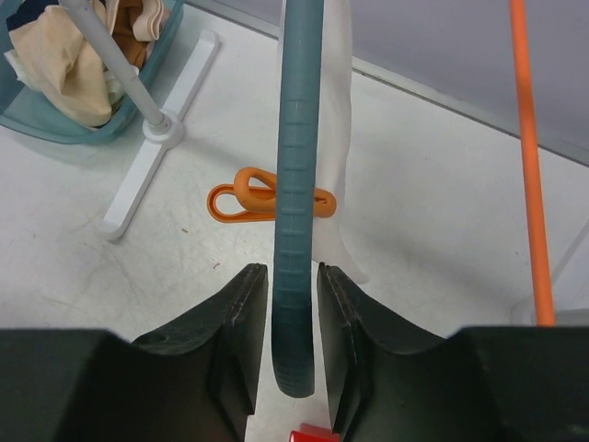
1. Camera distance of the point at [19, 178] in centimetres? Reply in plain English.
Estimated at 56.9 centimeters.
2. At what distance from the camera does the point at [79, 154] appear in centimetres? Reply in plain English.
Close to 57.3 centimeters.
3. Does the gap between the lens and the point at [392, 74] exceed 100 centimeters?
No
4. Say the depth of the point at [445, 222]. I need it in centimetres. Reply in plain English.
About 51.1 centimeters from the camera.
